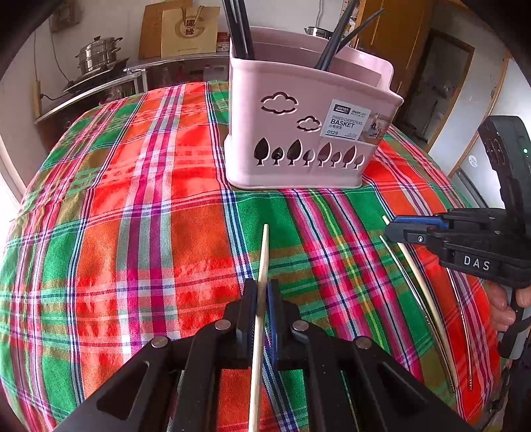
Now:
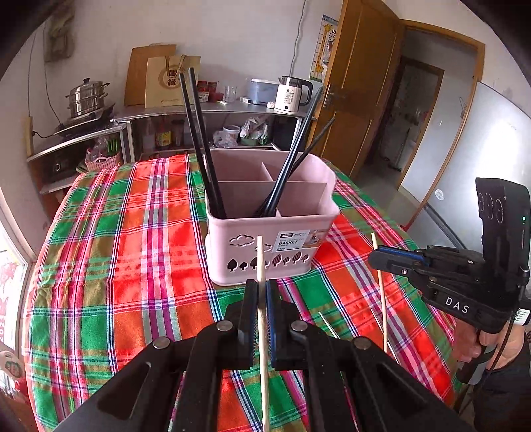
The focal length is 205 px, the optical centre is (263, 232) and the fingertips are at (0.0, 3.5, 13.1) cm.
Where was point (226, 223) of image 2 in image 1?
[260, 66]
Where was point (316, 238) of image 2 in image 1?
[376, 128]
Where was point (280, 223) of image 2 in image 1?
[336, 85]
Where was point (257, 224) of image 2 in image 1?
[305, 77]
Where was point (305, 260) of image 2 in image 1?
[358, 166]
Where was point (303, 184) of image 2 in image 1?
[355, 66]
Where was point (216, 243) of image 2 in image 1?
[241, 103]
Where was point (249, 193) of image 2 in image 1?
[290, 57]
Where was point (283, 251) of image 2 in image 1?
[335, 137]
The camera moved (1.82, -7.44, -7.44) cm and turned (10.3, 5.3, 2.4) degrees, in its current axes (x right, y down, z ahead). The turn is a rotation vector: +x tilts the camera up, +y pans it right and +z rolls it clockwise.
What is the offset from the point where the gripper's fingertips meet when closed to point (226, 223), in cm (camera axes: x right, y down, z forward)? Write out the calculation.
In image 1: (260, 66)
Lens distortion: too large to triangulate
Depth by eye: about 18.3 cm
Right of the camera = (x - centre x) * depth / focal length = (226 - 263) * 18.3 / 205 = -3.3 cm
Down from the camera = (y - centre y) * depth / focal length = (223 - 232) * 18.3 / 205 = -0.8 cm
Offset = (right, down, depth) - fingertips = (-3.3, -0.8, 18.3) - (0.0, 3.5, 13.1) = (-3.3, -4.3, 5.2) cm
Between the fingers? no
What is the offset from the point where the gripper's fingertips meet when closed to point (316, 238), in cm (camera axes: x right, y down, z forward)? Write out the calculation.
In image 1: (376, 128)
Lens distortion: too large to triangulate
Depth by eye: about 24.0 cm
Right of the camera: about 6.4 cm
Down from the camera: about 0.7 cm
Offset = (right, down, depth) - fingertips = (6.4, 0.7, 24.0) - (0.0, 3.5, 13.1) = (6.4, -2.8, 10.9) cm
Between the fingers? no
